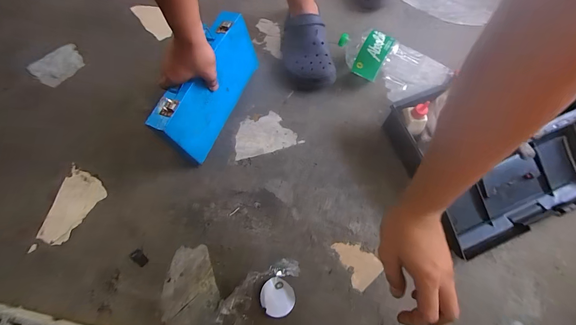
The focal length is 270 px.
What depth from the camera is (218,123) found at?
1.993 ft

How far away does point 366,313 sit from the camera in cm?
51.1

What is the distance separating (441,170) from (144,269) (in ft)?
1.841

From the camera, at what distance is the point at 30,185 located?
0.785 metres

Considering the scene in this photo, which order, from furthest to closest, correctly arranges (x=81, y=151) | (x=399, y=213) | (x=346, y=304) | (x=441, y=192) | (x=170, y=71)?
(x=81, y=151), (x=346, y=304), (x=170, y=71), (x=399, y=213), (x=441, y=192)

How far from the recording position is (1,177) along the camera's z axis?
2.369ft

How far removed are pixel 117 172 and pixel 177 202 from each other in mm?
168

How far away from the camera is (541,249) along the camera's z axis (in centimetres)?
54.9

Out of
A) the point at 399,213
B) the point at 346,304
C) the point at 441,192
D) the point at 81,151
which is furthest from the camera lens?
the point at 81,151

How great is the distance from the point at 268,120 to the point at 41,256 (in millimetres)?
552

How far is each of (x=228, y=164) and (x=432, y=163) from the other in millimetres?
428

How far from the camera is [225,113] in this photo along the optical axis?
0.615 metres

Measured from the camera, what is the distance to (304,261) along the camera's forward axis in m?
0.542

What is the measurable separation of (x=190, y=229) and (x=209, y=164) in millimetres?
147

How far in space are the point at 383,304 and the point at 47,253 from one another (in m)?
0.683

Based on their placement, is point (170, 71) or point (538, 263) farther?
point (538, 263)

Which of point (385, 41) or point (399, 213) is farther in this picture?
point (385, 41)

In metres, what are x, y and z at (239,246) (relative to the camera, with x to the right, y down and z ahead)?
(-0.100, 0.174, 0.555)

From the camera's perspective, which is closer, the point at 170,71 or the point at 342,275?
the point at 170,71

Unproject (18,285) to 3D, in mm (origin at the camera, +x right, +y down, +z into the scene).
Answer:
(-528, 241, 525)

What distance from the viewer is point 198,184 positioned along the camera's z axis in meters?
0.595

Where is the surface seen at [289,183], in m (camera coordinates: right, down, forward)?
(0.004, 0.047, 0.599)

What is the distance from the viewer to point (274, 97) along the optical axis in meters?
0.666
